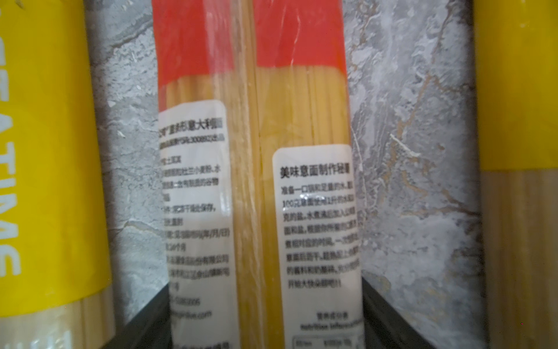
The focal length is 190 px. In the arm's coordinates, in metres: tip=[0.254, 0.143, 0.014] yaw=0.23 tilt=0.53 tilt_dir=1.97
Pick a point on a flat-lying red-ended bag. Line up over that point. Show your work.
Flat-lying red-ended bag: at (256, 181)
Spot straight below the gripper: (264, 277)
Gap right in the image ~ 0.001 m
Gap up in the image ~ 0.046 m
Image right, in the arm's axes = (cos(yaw), sin(yaw)) = (cos(0.23), sin(0.23)) = (0.974, 0.228)
Image up, in the arm's axes = (-sin(yaw), cos(yaw)) = (-0.228, 0.974)
Move = gap right * image right + gap up * image up = 0.001 * (0.974, 0.228) + 0.046 * (-0.228, 0.974) = (-0.010, 0.045) m
Goal = tip + move = (0.254, 0.143) + (-0.010, 0.045) = (0.244, 0.188) m
Length of the move = sqrt((-0.010)**2 + 0.045**2) = 0.046 m
Lined up already (within 0.02 m)? 0.046 >= 0.02, so no
